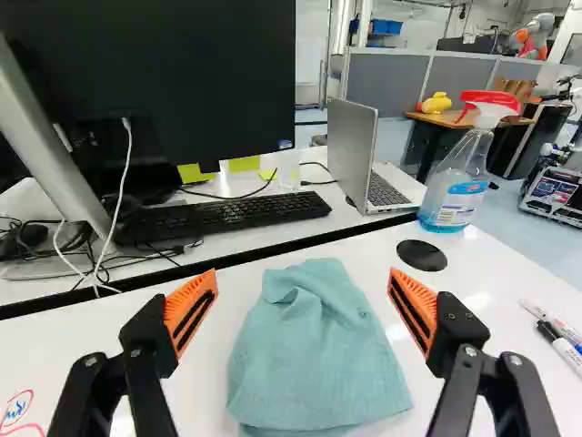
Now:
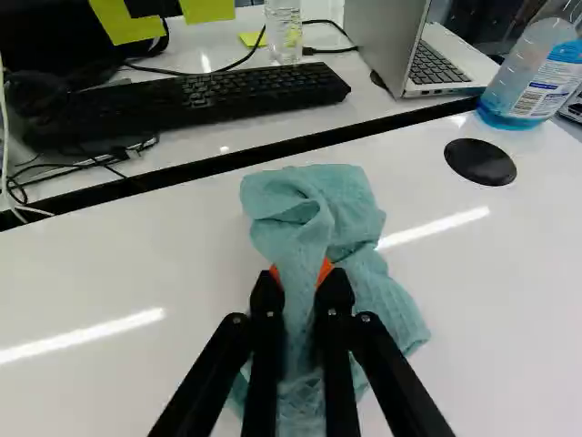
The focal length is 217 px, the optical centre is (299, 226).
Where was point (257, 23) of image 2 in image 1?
[272, 165]
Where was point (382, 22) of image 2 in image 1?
[348, 171]
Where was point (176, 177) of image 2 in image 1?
[214, 265]
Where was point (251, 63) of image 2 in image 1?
[267, 191]
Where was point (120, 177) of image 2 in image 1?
[176, 265]
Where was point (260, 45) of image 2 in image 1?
[273, 179]
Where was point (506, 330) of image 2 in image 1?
hidden
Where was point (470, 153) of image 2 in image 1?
[414, 249]
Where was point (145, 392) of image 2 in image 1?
[188, 417]
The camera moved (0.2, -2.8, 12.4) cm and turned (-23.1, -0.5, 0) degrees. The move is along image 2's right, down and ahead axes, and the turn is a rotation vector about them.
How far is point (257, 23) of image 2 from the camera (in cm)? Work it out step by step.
Same point in image 1: (272, 165)
Lens distortion: small
Without the rotation = (272, 165) rotated by (23.1, 0.5, 0) degrees = (268, 52)
Disparity in y = 52 - 23 = 29 px
Pixels from centre = 52 - 226 = -174 px
Depth = (focal length × move down - pixels from centre × move ahead) / disparity = (217 × (-2.8) - (-174) × 12.4) / 29 = (-607.6 - (-2157.6)) / 29 = 1550 / 29 = 53.4 cm
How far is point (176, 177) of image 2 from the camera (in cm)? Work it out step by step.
Same point in image 1: (214, 265)
Lens distortion: small
Without the rotation = (214, 265) rotated by (23.1, 0.5, 0) degrees = (215, 176)
Disparity in x = 215 - 176 = 39 px
Pixels from centre = 215 - 299 = -84 px
Depth = (focal length × move right - pixels from centre × move ahead) / disparity = (217 × 0.2 - (-84) × 12.4) / 39 = (43.4 - (-1041.6)) / 39 = 1085 / 39 = 27.8 cm
